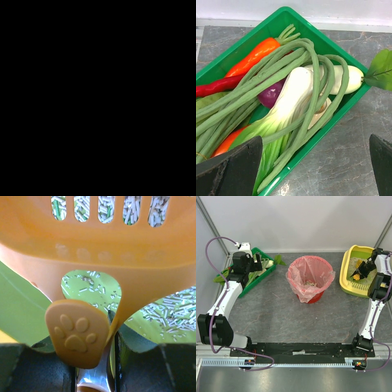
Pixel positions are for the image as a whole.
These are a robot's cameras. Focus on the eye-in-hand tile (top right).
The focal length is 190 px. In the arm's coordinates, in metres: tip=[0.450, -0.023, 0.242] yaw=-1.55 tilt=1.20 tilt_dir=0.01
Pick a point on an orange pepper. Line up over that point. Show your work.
Orange pepper: at (252, 58)
Spot straight below the gripper: (314, 165)
Offset right in the picture ~ -0.124 m
Offset up in the picture ~ 0.204 m
Picture right, in the arm's axes = (cos(yaw), sin(yaw)) = (cos(-1.55), sin(-1.55)) = (0.021, -1.000)
Picture up, in the arm's axes = (-sin(yaw), cos(yaw)) = (1.000, 0.021)
Move = offset right * picture right + offset up * picture up = -0.124 * (0.021, -1.000) + 0.204 * (1.000, 0.021) = (0.201, 0.128) m
Goal = tip + move = (0.450, -0.023) + (0.201, 0.128) = (0.651, 0.105) m
Length of the move = sqrt(0.201**2 + 0.128**2) = 0.238 m
Lined up before the move (within 0.02 m)? 0.238 >= 0.02, so no
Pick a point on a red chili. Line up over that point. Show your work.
Red chili: at (204, 89)
Spot straight below the gripper: (314, 165)
Offset right in the picture ~ -0.194 m
Offset up in the picture ~ 0.124 m
Picture right, in the arm's axes = (cos(yaw), sin(yaw)) = (cos(-1.55), sin(-1.55)) = (0.021, -1.000)
Picture up, in the arm's axes = (-sin(yaw), cos(yaw)) = (1.000, 0.021)
Move = offset right * picture right + offset up * picture up = -0.194 * (0.021, -1.000) + 0.124 * (1.000, 0.021) = (0.120, 0.197) m
Goal = tip + move = (0.450, -0.023) + (0.120, 0.197) = (0.570, 0.174) m
Length of the move = sqrt(0.120**2 + 0.197**2) = 0.231 m
Lined up before the move (within 0.02 m)? 0.231 >= 0.02, so no
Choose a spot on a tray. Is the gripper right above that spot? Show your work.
Tray: at (252, 40)
Spot straight below the gripper: (314, 165)
Offset right in the picture ~ -0.122 m
Offset up in the picture ~ 0.235 m
Picture right, in the arm's axes = (cos(yaw), sin(yaw)) = (cos(-1.55), sin(-1.55)) = (0.021, -1.000)
Picture up, in the arm's axes = (-sin(yaw), cos(yaw)) = (1.000, 0.021)
Move = offset right * picture right + offset up * picture up = -0.122 * (0.021, -1.000) + 0.235 * (1.000, 0.021) = (0.232, 0.127) m
Goal = tip + move = (0.450, -0.023) + (0.232, 0.127) = (0.682, 0.104) m
Length of the move = sqrt(0.232**2 + 0.127**2) = 0.264 m
Lined up (within 0.02 m)? 0.264 >= 0.02, so no
